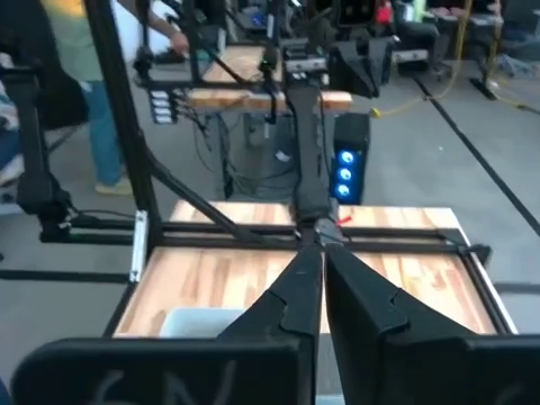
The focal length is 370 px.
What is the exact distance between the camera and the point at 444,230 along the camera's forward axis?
894mm

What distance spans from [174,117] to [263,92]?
491 mm

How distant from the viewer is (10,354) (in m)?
1.604

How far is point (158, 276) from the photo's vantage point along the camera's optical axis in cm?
82.0

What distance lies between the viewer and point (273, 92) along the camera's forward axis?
5.603ft

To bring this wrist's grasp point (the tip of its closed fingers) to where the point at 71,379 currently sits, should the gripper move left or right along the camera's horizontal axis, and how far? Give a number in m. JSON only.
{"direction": "left", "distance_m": 0.037}

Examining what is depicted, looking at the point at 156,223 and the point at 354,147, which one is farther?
the point at 354,147

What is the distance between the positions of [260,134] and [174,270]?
241.0cm

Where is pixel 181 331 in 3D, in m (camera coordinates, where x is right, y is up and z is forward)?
(-0.153, -0.225, 0.654)

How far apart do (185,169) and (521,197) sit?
242.2cm

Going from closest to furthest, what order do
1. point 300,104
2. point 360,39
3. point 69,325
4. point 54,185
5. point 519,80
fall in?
point 360,39
point 300,104
point 54,185
point 69,325
point 519,80

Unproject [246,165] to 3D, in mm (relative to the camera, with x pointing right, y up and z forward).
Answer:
(-165, 268, 2711)

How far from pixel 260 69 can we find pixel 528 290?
1.794m

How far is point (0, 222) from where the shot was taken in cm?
233.2

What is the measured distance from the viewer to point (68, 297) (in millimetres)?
1847

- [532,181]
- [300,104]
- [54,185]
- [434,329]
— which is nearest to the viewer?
[434,329]

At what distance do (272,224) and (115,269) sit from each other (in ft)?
4.501

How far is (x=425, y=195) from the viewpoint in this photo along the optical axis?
8.304 ft

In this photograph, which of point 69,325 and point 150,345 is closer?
point 150,345

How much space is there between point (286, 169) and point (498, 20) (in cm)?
322.6

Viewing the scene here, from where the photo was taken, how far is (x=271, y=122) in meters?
1.746

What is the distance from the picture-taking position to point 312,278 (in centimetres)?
8.1

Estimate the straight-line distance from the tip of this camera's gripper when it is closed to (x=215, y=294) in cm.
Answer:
70.1

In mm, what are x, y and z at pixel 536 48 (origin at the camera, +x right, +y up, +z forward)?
(3336, 1927, 4332)

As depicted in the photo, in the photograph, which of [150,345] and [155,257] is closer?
[150,345]

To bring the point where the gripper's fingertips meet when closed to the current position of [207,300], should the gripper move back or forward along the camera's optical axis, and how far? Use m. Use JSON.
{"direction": "forward", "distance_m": 0.650}

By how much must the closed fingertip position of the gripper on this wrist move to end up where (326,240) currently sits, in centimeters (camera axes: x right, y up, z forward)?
(11.6, -7.0, 74.8)
